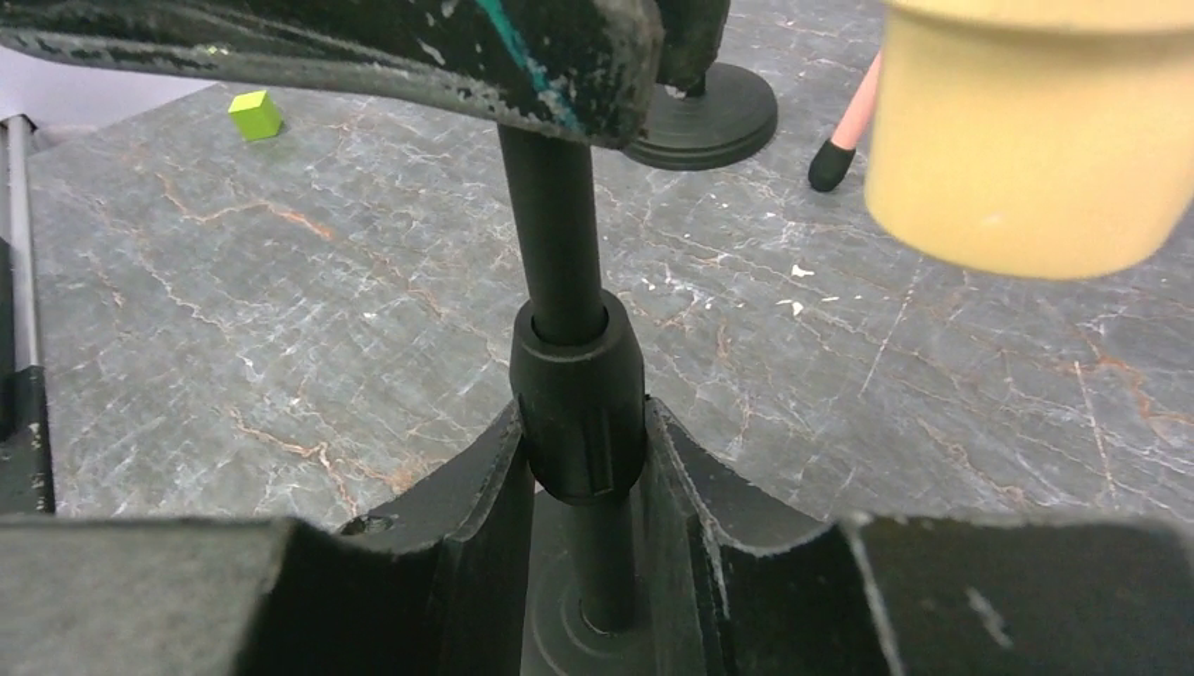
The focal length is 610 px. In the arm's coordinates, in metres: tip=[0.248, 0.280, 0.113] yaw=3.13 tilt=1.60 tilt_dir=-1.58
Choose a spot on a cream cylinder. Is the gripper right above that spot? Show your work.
Cream cylinder: pixel (1029, 168)
Going straight down, the gripper lands at: (616, 565)
Error right in the picture ~ 0.045 m
Error up in the picture ~ -0.045 m, ignoring height (the point only appears above the landing spot because of the viewpoint)
Picture right, in the arm's axes = (cos(yaw), sin(yaw)) = (cos(3.13), sin(3.13)) = (-1.000, 0.012)
Picture up, in the arm's axes = (-sin(yaw), cos(yaw)) = (-0.012, -1.000)
Move = error right * picture right + error up * picture up = 0.045 * (-1.000, 0.012) + (-0.045) * (-0.012, -1.000) = (-0.044, 0.046) m
Goal = tip + move = (0.248, 0.280) + (-0.044, 0.046) = (0.204, 0.326) m
Distance to move = sqrt((-0.044)**2 + 0.046**2) = 0.064 m
Lined up (within 0.02 m)? 0.064 >= 0.02, so no
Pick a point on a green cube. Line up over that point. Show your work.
Green cube: pixel (255, 113)
Going straight down, the gripper lands at: (616, 565)
Error right in the picture ~ -0.260 m
Error up in the picture ~ 0.336 m
Picture right, in the arm's axes = (cos(yaw), sin(yaw)) = (cos(3.13), sin(3.13)) = (-1.000, 0.012)
Picture up, in the arm's axes = (-sin(yaw), cos(yaw)) = (-0.012, -1.000)
Move = error right * picture right + error up * picture up = -0.260 * (-1.000, 0.012) + 0.336 * (-0.012, -1.000) = (0.256, -0.339) m
Goal = tip + move = (0.248, 0.280) + (0.256, -0.339) = (0.504, -0.059) m
Distance to move = sqrt(0.256**2 + (-0.339)**2) = 0.425 m
Lined up to begin with (within 0.02 m)? 0.425 >= 0.02, so no
